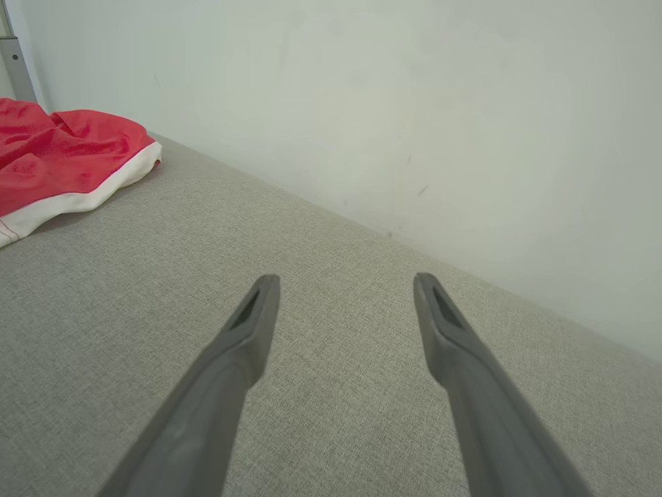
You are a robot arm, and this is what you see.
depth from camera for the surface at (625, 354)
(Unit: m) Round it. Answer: 0.27 m.
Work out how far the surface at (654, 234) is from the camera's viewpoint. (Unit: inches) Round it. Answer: 13 in.
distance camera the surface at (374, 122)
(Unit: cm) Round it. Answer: 47 cm.
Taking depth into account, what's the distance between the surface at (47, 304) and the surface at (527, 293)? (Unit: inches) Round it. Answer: 20 in.
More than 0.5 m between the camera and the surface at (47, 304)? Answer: No.
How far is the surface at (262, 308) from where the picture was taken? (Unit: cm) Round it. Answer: 9 cm.
